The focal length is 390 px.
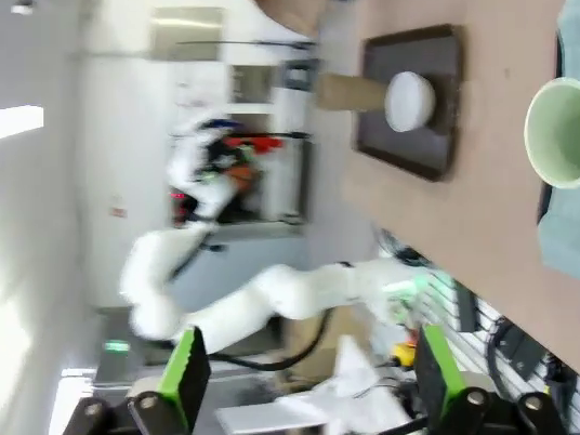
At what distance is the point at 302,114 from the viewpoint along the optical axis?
4316 mm

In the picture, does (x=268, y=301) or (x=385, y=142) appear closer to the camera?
(x=385, y=142)

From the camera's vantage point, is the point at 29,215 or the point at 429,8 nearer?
the point at 429,8

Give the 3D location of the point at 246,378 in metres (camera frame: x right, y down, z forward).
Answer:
(-0.533, 1.902, 4.380)

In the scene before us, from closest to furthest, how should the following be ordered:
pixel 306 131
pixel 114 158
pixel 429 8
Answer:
1. pixel 429 8
2. pixel 114 158
3. pixel 306 131

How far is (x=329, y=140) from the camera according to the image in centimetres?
368.7

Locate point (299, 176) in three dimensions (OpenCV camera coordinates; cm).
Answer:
(10.4, -46.5, 448.5)

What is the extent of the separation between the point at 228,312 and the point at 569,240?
0.79 metres

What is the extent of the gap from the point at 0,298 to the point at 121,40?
2.83 metres

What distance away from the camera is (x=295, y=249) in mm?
4392

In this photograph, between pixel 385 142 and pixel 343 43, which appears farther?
pixel 343 43

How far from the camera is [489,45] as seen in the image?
20.54 inches

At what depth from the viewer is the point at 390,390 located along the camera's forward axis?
1048 millimetres

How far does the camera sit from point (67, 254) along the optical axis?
345.4 centimetres

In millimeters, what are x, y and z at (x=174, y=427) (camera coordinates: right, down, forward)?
(-29, 52, 85)

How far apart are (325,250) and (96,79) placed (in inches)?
118.05

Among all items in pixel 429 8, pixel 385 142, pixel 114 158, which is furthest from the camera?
pixel 114 158

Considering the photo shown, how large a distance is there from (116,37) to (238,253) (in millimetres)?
2702

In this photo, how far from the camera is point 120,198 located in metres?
4.08

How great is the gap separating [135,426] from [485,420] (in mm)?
93

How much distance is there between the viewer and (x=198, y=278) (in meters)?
4.18

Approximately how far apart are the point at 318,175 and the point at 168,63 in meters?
2.00

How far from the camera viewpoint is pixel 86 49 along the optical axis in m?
3.50
